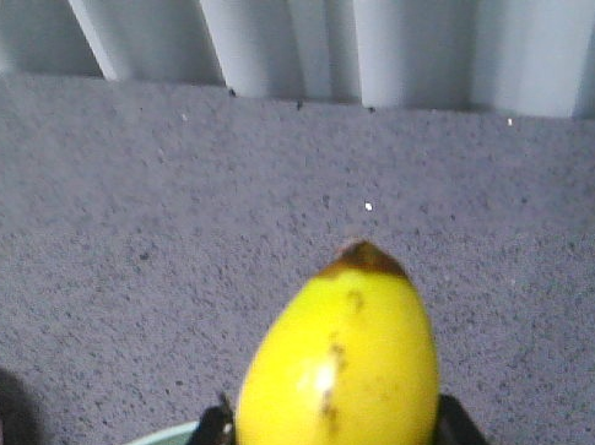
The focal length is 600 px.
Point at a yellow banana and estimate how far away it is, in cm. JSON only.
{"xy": [339, 405], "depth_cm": 8.8}
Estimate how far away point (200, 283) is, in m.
0.406
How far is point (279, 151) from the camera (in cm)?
48.0
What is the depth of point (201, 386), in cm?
35.5
